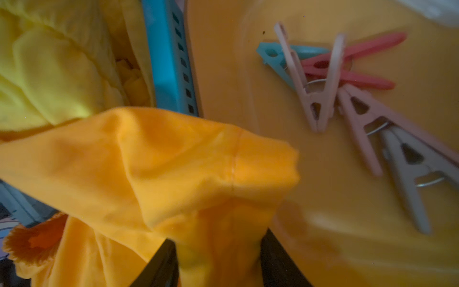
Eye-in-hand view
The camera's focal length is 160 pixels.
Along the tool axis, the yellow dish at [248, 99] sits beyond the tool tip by 9.7 cm.
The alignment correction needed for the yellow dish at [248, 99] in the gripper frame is 2.4 cm to the right and 5.3 cm up.
